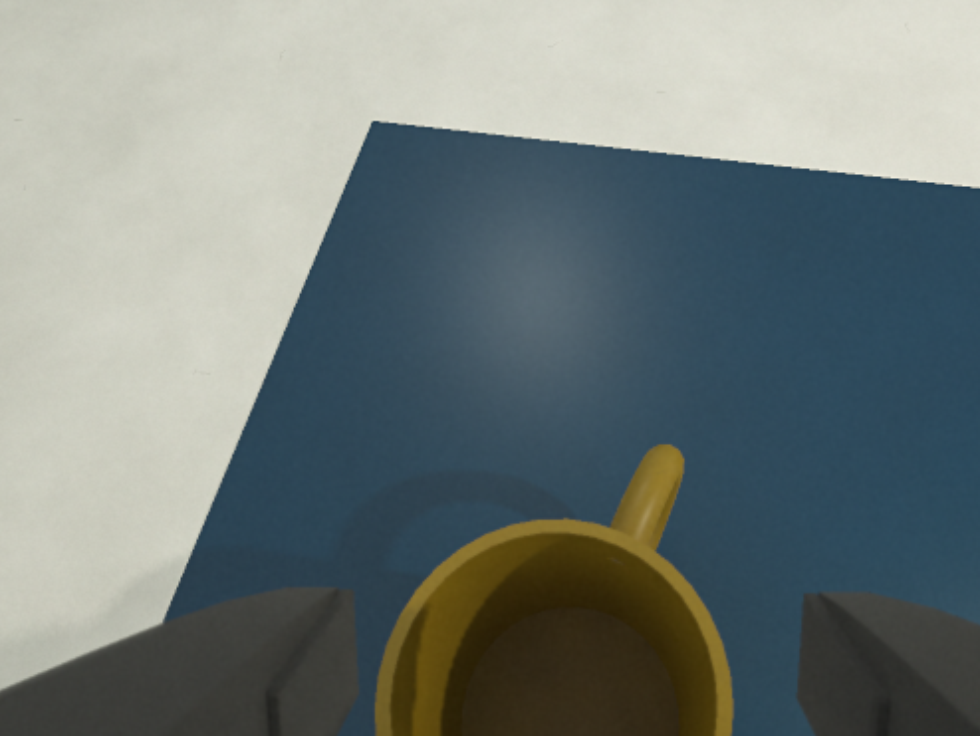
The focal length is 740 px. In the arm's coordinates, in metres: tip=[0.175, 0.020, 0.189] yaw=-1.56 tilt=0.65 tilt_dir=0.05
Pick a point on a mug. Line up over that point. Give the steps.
Mug: at (558, 697)
Where the gripper would land if it went straight down: (590, 708)
Error right in the image ~ -0.010 m
Error up in the image ~ 0.003 m
Image right, in the arm's axes = (cos(yaw), sin(yaw)) = (cos(-1.56), sin(-1.56)) = (0.011, -1.000)
Image up, in the arm's axes = (-sin(yaw), cos(yaw)) = (1.000, 0.011)
Move = error right * image right + error up * image up = -0.010 * (0.011, -1.000) + 0.003 * (1.000, 0.011) = (0.003, 0.010) m
Target = tip + move = (0.175, 0.020) + (0.003, 0.010) = (0.178, 0.030) m
Length of the move = sqrt(0.003**2 + 0.010**2) = 0.010 m
Already lined up (within 0.02 m)? 0.010 < 0.02, so yes
